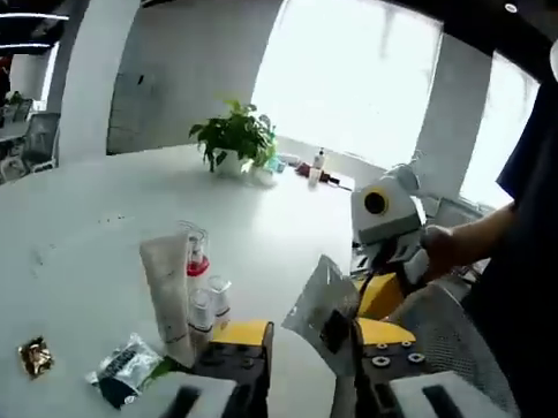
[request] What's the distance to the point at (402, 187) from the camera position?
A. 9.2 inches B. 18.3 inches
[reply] A
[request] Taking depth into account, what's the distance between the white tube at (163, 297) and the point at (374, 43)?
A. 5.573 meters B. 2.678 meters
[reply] B
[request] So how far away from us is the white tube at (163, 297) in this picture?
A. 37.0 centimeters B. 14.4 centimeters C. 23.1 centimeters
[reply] C
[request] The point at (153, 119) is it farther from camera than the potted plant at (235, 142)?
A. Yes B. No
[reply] A
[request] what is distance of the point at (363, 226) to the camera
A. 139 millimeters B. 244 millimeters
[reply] B
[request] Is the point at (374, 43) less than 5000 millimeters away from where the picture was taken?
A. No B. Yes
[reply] B
